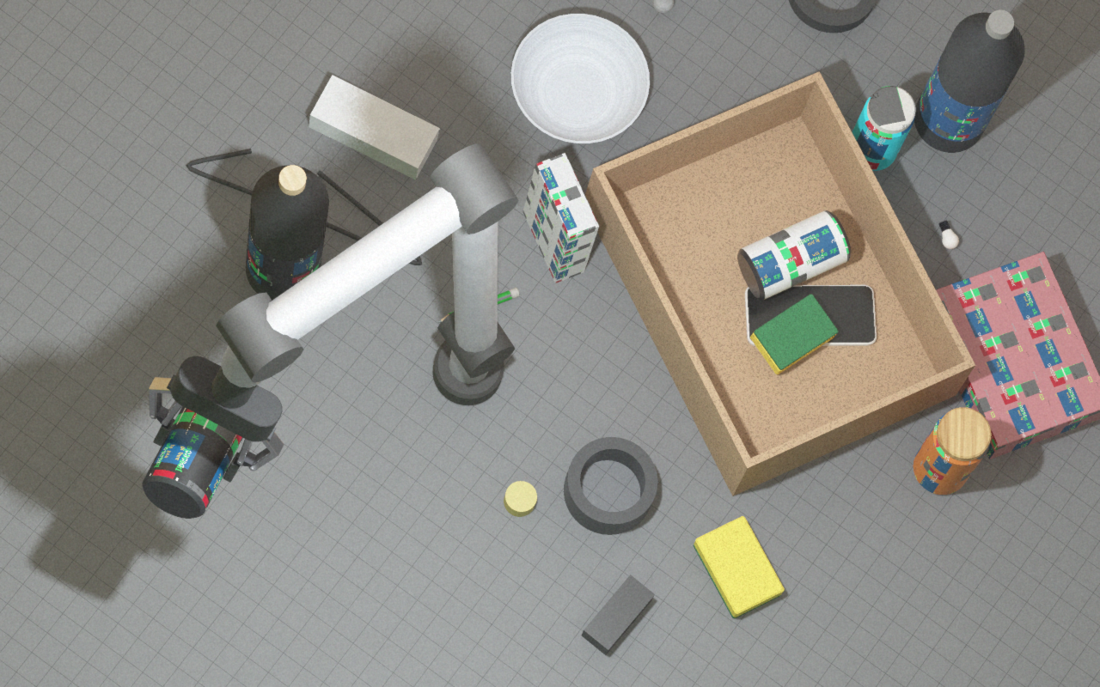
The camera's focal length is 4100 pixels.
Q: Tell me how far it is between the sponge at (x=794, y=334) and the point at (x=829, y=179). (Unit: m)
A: Roughly 0.2 m.
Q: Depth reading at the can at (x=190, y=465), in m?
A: 4.4 m or so.
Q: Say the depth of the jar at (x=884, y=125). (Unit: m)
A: Looks like 4.8 m.
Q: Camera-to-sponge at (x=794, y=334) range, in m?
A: Maybe 4.8 m.
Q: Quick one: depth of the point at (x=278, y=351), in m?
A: Maybe 4.1 m.
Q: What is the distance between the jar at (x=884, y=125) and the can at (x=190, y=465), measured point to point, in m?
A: The distance is about 1.0 m.
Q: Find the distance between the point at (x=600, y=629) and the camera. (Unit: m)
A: 4.7 m, roughly.
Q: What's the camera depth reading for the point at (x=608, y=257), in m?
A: Approximately 4.9 m.
